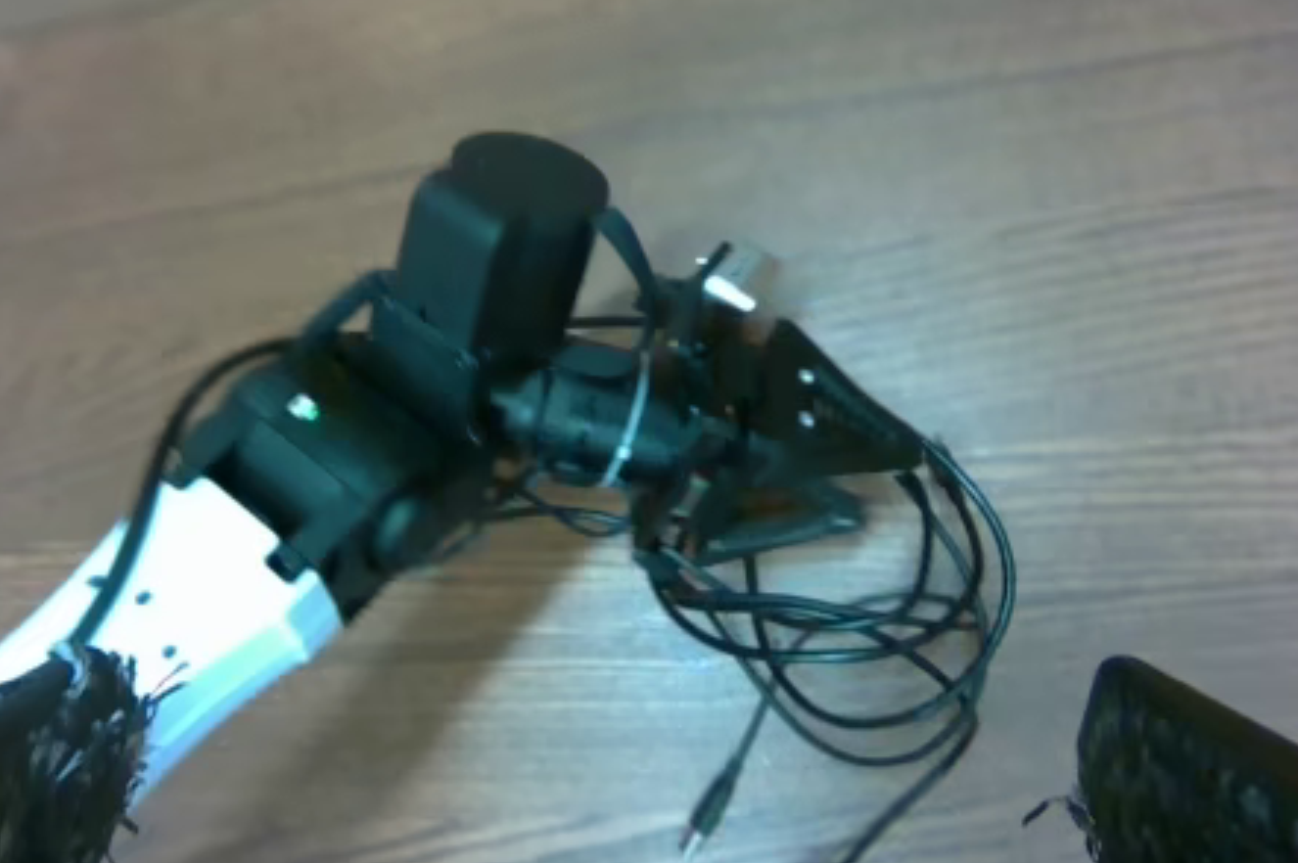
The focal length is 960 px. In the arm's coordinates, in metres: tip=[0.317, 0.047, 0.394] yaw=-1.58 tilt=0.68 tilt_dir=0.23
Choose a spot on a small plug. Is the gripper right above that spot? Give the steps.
Small plug: at (720, 794)
Going straight down, the gripper lands at: (777, 602)
Error right in the picture ≈ -0.030 m
Error up in the picture ≈ -0.092 m
Picture right, in the arm's axes = (cos(yaw), sin(yaw)) = (cos(-1.58), sin(-1.58)) = (-0.009, -1.000)
Picture up, in the arm's axes = (-sin(yaw), cos(yaw)) = (1.000, -0.009)
Move = error right × picture right + error up × picture up = -0.030 × (-0.009, -1.000) + (-0.092) × (1.000, -0.009) = (-0.092, 0.031) m
New position = tip + move = (0.317, 0.047) + (-0.092, 0.031) = (0.225, 0.078) m
Length of the move = √((-0.092)² + 0.031²) = 0.097 m
Lined up (within 0.02 m)? 0.097 ≥ 0.02, so no
